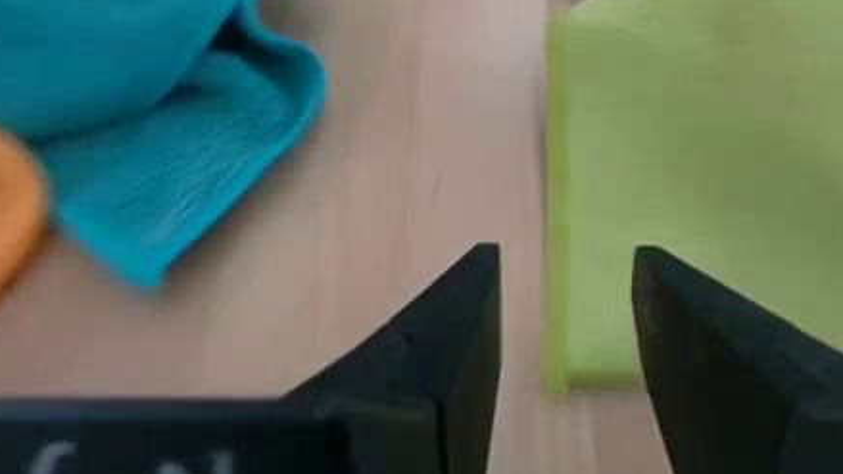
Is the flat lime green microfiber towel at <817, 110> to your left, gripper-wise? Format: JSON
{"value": false}
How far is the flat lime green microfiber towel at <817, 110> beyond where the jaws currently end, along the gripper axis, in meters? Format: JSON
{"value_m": 0.069}
